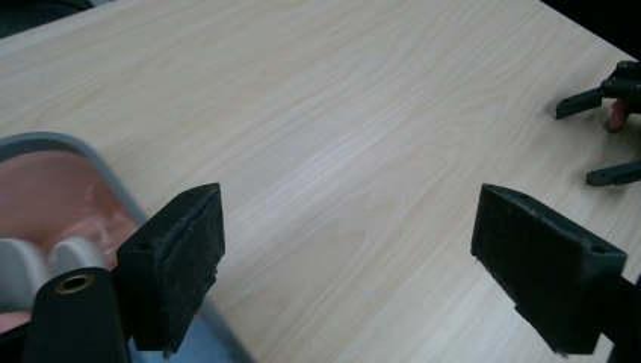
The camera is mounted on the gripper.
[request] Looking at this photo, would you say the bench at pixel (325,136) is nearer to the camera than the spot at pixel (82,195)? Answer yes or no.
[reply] No.
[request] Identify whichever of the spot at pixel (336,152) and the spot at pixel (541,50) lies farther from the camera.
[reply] spot at pixel (541,50)
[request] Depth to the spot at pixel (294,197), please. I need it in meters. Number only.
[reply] 0.276
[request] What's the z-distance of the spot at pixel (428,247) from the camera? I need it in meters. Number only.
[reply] 0.271
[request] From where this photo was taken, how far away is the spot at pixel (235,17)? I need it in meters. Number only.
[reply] 0.370
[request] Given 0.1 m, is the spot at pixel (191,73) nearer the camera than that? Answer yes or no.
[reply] No.
